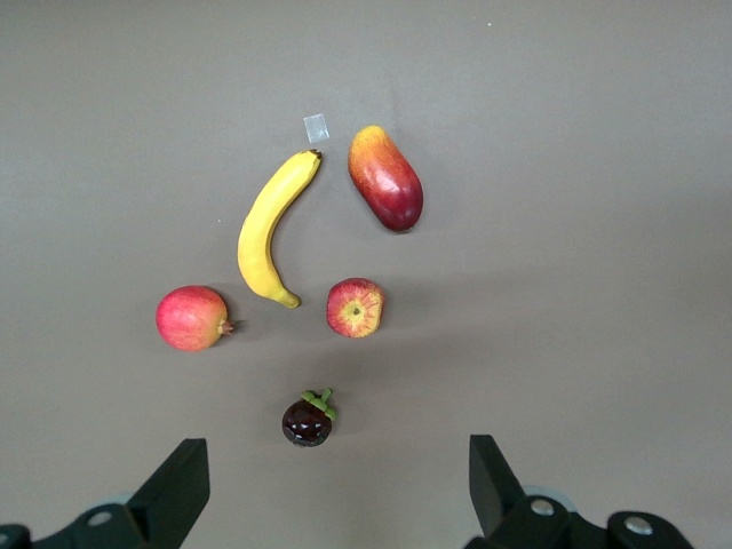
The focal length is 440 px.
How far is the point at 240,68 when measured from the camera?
51.0 centimetres

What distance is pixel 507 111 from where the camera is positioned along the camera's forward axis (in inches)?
20.32

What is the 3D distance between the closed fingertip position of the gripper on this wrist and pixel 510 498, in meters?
0.069

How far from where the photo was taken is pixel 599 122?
517 mm

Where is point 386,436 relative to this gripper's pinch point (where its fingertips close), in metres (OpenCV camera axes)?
(0.032, 0.148, 0.429)

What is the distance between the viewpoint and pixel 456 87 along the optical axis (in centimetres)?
51.2

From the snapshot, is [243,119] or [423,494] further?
[423,494]

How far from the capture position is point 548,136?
520 millimetres

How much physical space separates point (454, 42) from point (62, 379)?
0.651 m

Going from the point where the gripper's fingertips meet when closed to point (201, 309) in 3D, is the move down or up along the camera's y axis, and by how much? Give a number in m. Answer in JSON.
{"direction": "up", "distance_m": 0.028}

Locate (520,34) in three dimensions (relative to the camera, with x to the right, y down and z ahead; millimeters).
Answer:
(173, -279, 501)

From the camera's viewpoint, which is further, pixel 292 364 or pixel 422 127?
pixel 292 364

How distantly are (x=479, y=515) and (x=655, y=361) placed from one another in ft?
1.799

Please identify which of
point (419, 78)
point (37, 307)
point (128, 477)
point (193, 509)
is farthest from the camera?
point (128, 477)

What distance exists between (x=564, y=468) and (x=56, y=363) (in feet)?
2.275

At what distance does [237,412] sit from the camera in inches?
23.18

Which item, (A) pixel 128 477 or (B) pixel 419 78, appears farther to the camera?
(A) pixel 128 477

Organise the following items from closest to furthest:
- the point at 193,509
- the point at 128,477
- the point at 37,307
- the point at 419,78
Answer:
the point at 193,509 → the point at 419,78 → the point at 37,307 → the point at 128,477

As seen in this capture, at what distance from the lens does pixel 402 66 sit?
509mm

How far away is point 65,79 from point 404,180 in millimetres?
414

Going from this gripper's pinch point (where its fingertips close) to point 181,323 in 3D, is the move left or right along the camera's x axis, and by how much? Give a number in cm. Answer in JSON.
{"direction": "left", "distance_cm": 20.2}

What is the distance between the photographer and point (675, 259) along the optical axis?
545 mm

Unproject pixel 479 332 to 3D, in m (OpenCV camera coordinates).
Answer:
(0.140, 0.067, 0.565)

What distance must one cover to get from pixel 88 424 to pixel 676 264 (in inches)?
31.23

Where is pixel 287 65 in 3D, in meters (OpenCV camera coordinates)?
(-0.095, -0.247, 0.509)

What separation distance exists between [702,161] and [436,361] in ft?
1.313

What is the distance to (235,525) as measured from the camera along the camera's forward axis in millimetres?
622
